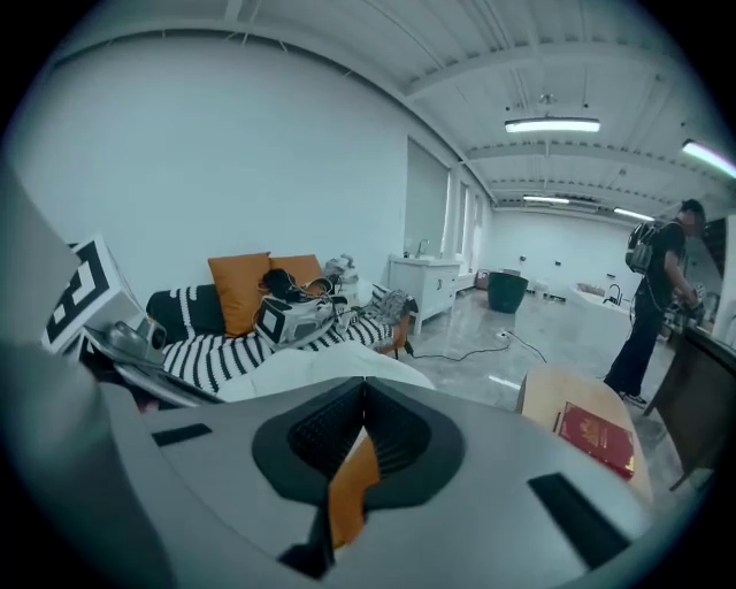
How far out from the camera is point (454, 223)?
118.31 inches

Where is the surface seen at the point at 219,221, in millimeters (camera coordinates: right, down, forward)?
(-947, -442, 864)

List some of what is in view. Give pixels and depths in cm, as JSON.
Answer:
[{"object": "striped sofa", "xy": [219, 352], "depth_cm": 65.9}]

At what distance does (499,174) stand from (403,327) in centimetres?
448.5

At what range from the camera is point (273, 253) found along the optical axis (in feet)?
3.743

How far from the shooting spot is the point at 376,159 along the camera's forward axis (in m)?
1.538

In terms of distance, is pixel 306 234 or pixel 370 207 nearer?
pixel 306 234

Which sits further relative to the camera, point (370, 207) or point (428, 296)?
point (428, 296)

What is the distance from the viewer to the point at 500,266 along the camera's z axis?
4390mm

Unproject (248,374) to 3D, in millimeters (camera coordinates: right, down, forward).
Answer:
(-446, 318, 542)

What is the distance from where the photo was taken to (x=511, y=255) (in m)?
4.150

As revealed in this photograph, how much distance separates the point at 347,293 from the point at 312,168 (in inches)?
40.82

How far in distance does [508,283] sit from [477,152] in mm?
2458

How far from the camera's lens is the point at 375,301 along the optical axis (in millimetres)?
1328

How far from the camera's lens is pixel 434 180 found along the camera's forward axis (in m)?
2.487

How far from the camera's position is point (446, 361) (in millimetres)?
1346

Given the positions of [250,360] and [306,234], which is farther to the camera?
[306,234]

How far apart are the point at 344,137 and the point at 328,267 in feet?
3.981
